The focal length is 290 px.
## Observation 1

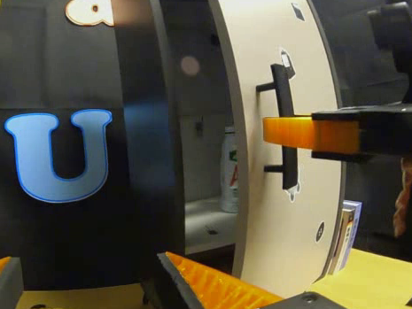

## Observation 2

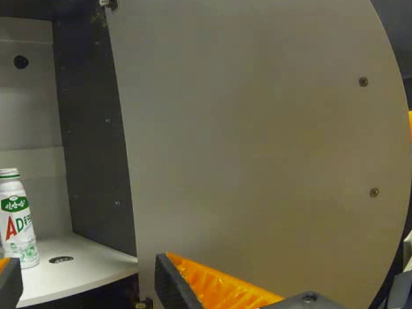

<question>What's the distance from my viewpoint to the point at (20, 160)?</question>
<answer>52 cm</answer>
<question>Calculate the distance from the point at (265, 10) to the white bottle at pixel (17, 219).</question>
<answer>48 cm</answer>
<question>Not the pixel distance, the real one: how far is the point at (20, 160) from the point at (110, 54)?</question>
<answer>34 cm</answer>
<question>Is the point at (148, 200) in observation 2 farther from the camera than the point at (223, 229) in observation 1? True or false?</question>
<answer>false</answer>
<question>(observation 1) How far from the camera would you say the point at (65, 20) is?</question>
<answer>76 cm</answer>
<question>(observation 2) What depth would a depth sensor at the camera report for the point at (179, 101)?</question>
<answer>34 cm</answer>
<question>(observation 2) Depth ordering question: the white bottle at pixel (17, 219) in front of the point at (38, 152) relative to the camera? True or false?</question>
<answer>true</answer>
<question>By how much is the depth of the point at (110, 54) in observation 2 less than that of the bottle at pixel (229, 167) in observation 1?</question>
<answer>23 cm</answer>
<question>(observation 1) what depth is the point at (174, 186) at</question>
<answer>41 cm</answer>
